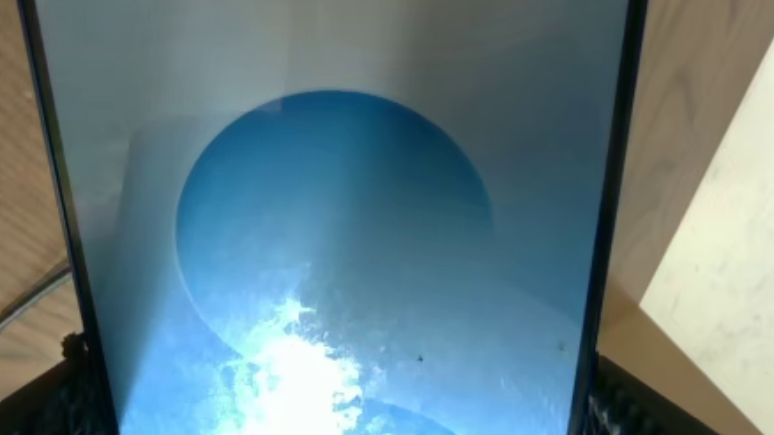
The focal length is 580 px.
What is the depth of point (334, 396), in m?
0.087
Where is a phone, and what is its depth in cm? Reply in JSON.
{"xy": [334, 39], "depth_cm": 6.9}
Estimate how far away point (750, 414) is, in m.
0.863
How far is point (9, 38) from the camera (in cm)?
17.0
